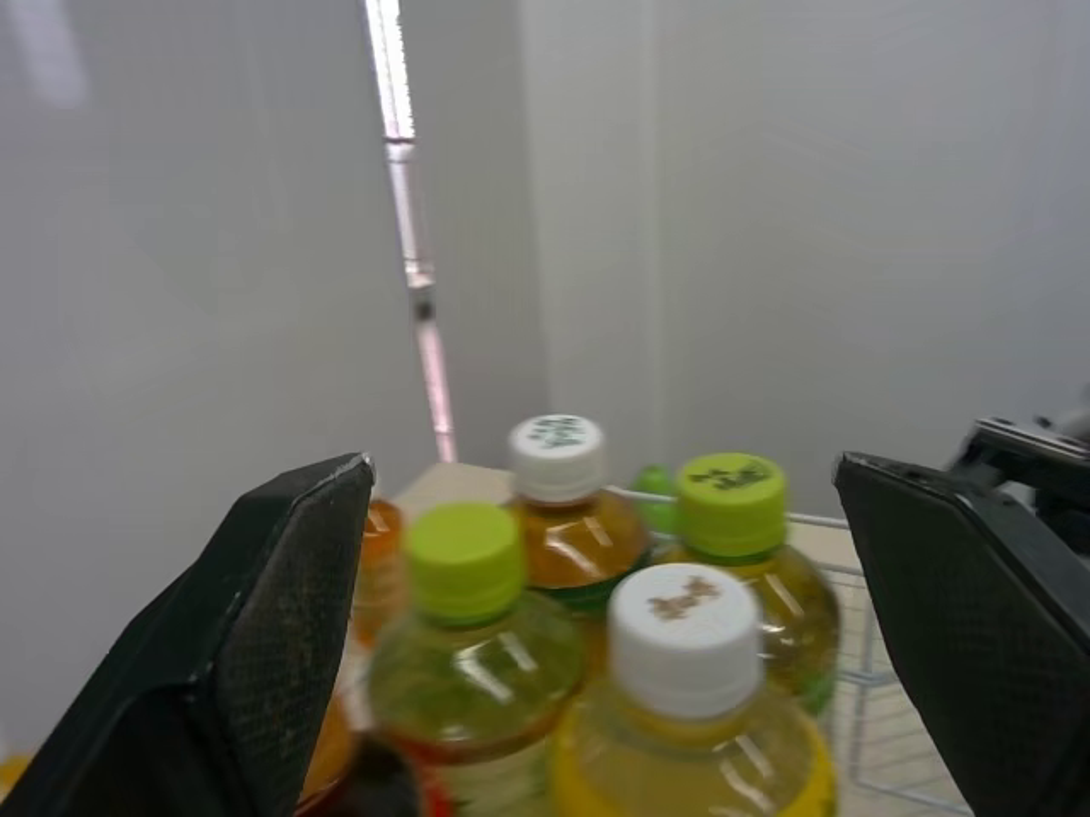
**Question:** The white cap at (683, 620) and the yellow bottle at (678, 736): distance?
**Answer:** 2.4 centimetres

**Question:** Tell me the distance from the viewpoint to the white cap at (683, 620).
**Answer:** 13.8 centimetres

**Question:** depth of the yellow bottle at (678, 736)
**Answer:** 13.7 centimetres

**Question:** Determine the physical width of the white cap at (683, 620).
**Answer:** 3.1 centimetres

